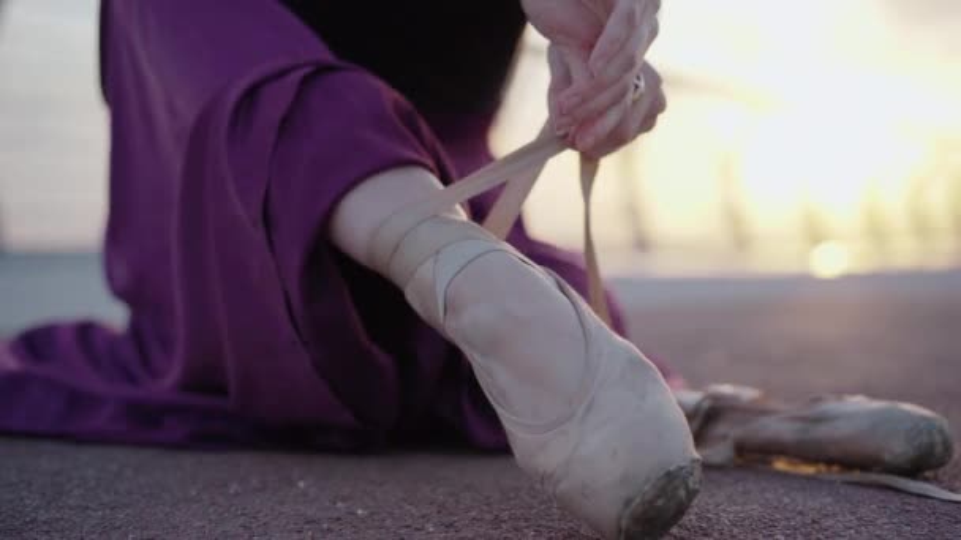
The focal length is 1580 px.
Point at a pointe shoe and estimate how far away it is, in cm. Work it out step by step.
Pixel: (819, 430)
Edge pixels: (686, 414), (952, 446)
Span in the image = sqrt((952 - 686)^2 + (446 - 414)^2) = 268 px
True span: about 21.0 cm
Distance = focal length * true span / span in the image = 1580 * 21.0 / 268 = 123.8 cm
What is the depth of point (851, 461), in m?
1.213
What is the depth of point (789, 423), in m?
1.271
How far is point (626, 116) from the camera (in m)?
1.102
